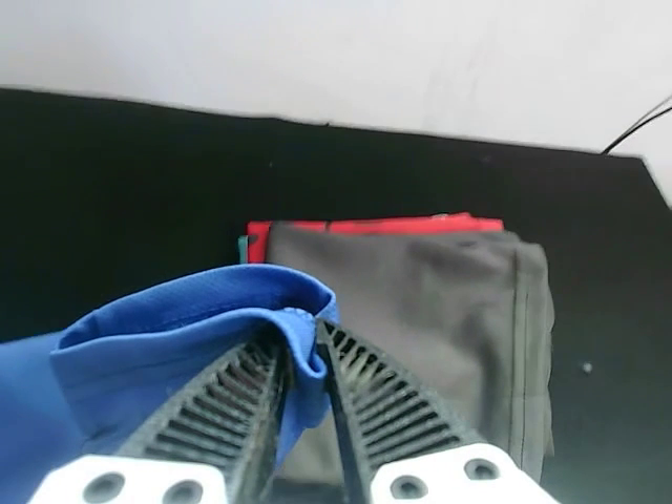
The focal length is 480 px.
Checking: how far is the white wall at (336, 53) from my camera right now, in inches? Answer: 15 inches
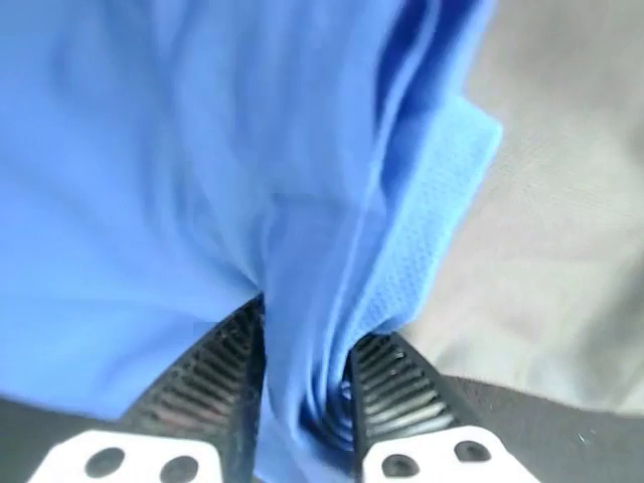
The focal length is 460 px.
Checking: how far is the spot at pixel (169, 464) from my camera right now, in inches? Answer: 3 inches
